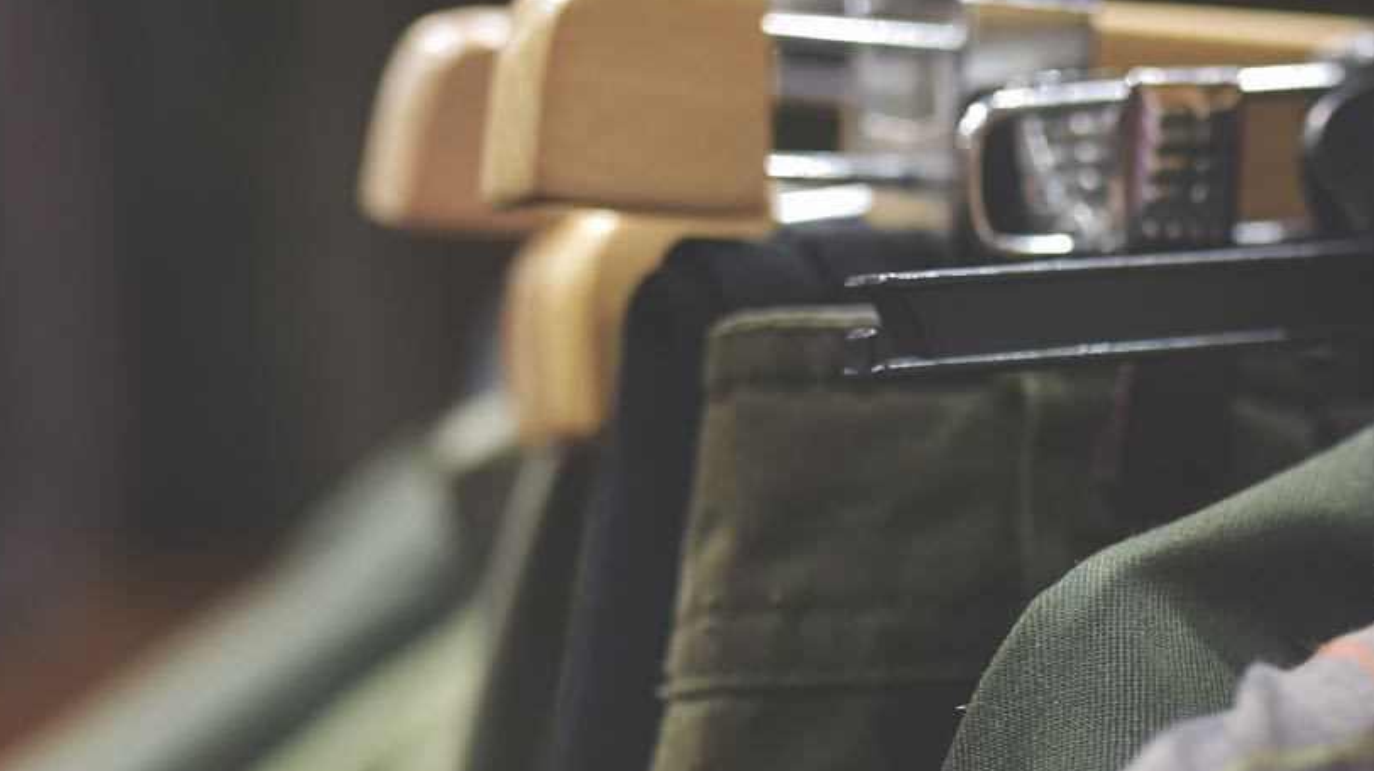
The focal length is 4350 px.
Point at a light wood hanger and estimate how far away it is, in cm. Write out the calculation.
Position in the image: (714, 85)
Edge pixels: (494, 107), (1369, 24)
Span in pixels = sqrt((1369 - 494)^2 + (107 - 24)^2) = 879 px
Actual span ≈ 14.9 cm
Distance = focal length * actual span / span in pixels = 4350 * 14.9 / 879 = 73.7 cm
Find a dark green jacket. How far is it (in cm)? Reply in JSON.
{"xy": [1324, 526], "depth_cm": 68.7}
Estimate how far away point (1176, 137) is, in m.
0.761
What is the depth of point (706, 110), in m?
0.744
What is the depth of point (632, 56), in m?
0.734
